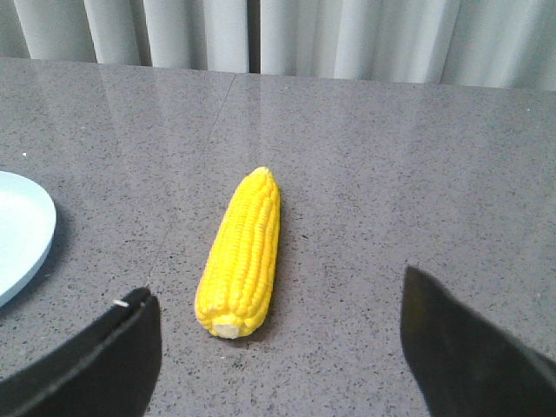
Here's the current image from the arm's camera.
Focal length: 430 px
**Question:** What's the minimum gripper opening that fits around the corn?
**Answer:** The width of the corn is 4.8 centimetres.

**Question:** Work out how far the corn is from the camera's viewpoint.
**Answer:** Measured from the camera, the corn is 27.9 centimetres away.

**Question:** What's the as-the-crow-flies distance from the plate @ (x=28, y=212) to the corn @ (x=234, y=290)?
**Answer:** Straight-line distance, the plate @ (x=28, y=212) to the corn @ (x=234, y=290): 22.8 centimetres.

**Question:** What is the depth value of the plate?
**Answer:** The plate appears at a camera distance of 38.7 centimetres.

